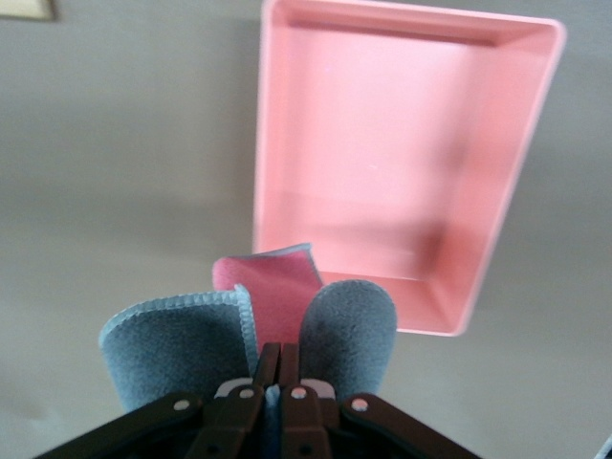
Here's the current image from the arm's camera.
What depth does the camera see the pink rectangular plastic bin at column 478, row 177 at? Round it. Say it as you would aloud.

Sixteen inches.

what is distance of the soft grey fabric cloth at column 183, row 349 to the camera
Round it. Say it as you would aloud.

Six inches.

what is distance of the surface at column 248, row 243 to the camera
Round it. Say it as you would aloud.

Twenty inches.

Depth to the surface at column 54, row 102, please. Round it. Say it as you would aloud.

Seventeen inches.

